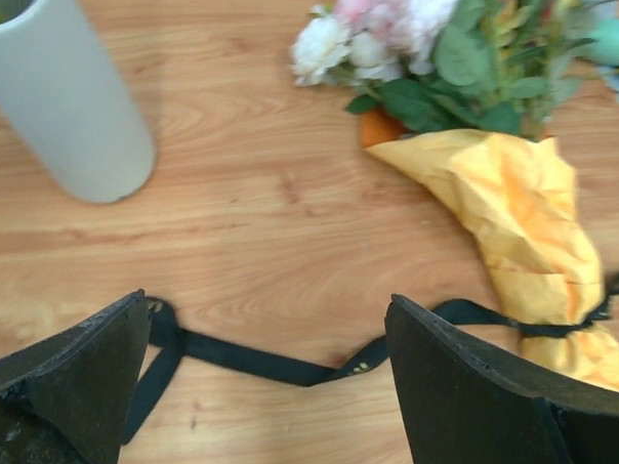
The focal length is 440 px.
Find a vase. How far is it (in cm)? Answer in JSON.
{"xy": [70, 111], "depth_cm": 30.0}
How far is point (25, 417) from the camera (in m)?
0.072
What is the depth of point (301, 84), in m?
0.468
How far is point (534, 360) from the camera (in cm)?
38.3
